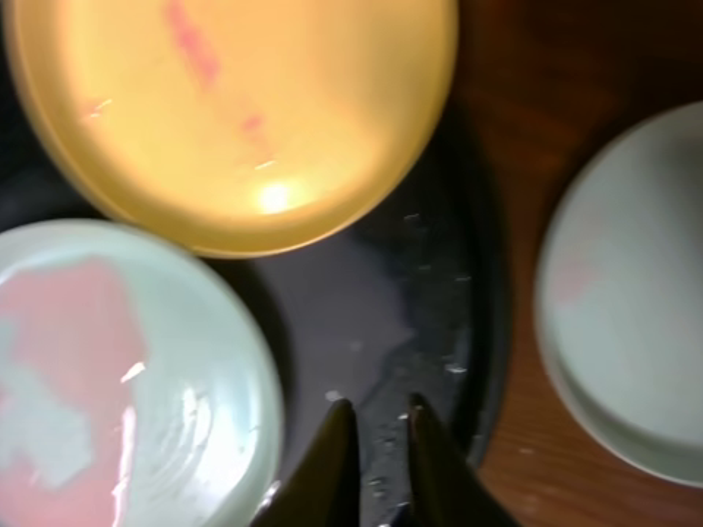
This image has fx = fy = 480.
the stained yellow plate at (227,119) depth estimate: 23 centimetres.
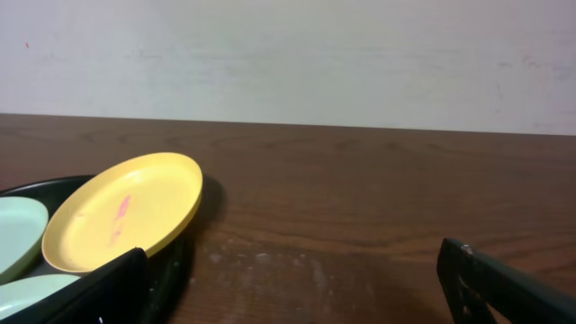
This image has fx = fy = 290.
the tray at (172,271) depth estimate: 30 centimetres.
